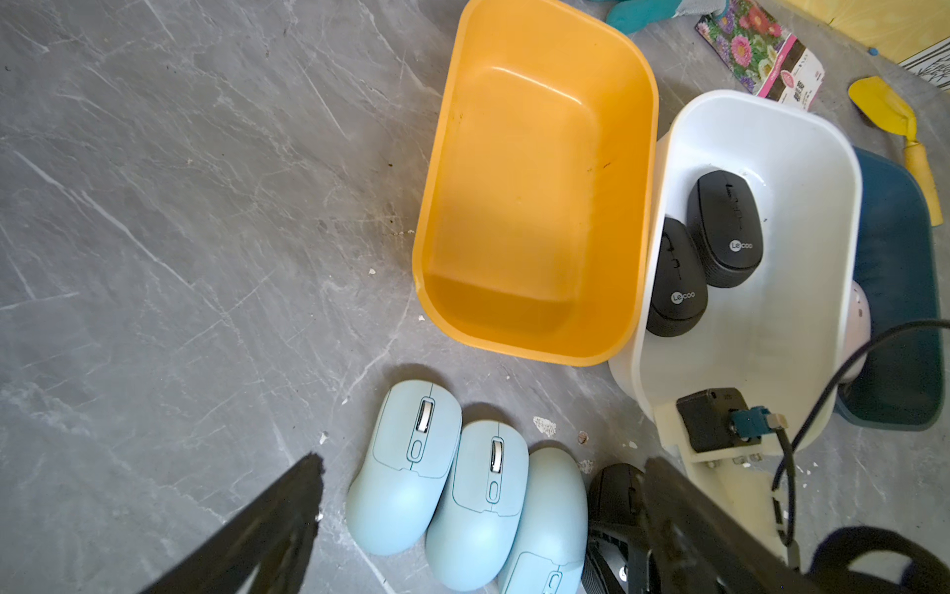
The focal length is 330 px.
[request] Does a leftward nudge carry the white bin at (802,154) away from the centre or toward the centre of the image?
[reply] Toward the centre.
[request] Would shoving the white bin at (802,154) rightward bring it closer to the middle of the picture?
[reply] No.
